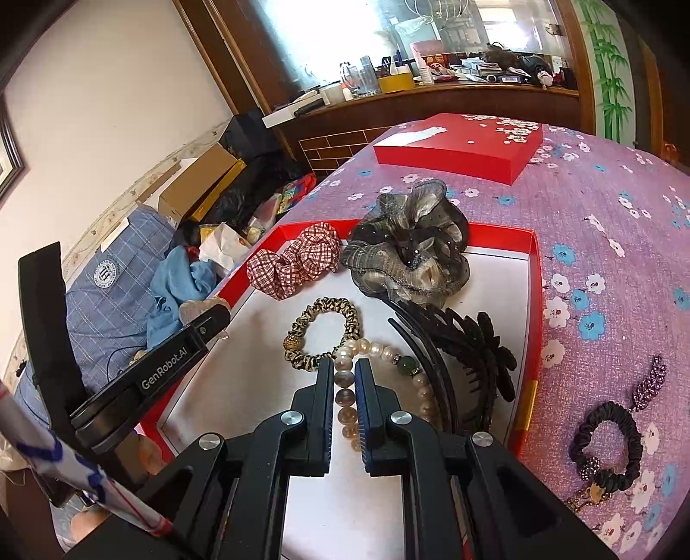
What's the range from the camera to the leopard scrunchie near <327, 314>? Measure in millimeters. ~207 mm
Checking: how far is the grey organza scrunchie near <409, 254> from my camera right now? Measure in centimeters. ~16.6 cm
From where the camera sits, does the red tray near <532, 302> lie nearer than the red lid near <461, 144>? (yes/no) yes
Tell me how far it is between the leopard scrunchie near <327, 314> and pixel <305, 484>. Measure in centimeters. ~12.6 cm
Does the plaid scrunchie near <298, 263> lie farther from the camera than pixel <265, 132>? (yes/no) no
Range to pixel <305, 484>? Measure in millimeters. ~127 mm
